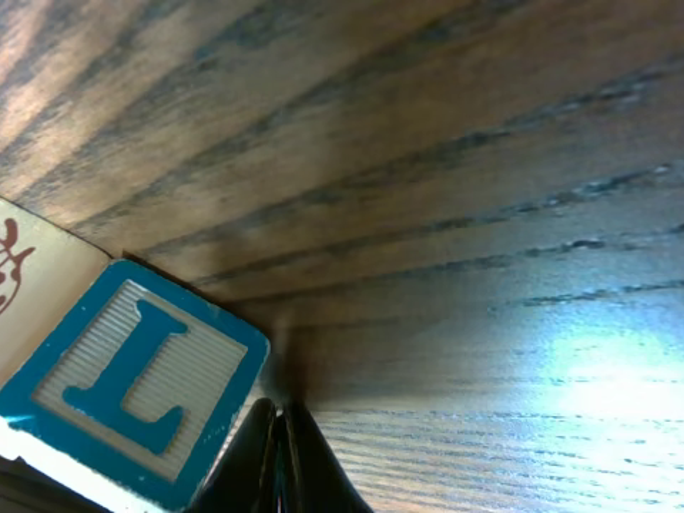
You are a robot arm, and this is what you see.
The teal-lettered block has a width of 3.2 cm.
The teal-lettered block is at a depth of 7.4 cm.
